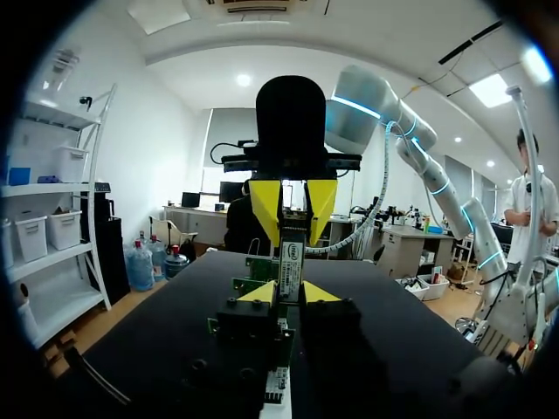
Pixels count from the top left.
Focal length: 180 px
Determine whether the surface at 137,161 or the module at 290,260 is closer to the camera.
[A] the module at 290,260 [B] the surface at 137,161
=> A
How much greater is the camera distance to the surface at 422,207 than to the surface at 169,157?
[A] 0.6m [B] 0.4m
=> A
How far back from the lens is the surface at 185,119?
[A] 2.6m [B] 4.0m
=> A
What depth would a depth sensor at the camera report for the surface at 437,233?
[A] 0.3m [B] 1.9m [C] 0.6m [D] 1.1m
=> B
